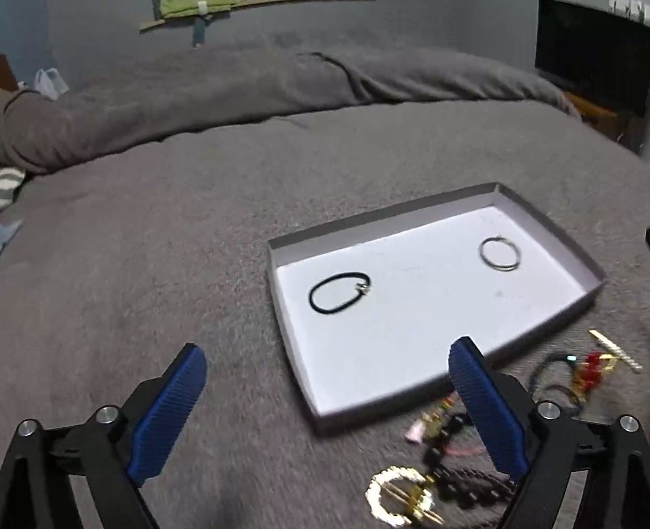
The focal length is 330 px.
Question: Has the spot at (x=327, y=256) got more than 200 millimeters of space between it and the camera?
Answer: Yes.

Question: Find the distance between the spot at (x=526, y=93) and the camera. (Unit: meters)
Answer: 0.734 meters.

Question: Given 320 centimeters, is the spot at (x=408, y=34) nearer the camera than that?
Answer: Yes.

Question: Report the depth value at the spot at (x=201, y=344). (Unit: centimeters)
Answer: 26.8 centimeters.

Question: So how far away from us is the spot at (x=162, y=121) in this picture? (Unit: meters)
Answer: 0.642 meters.

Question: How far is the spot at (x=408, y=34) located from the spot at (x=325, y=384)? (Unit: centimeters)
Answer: 258.6 centimeters.

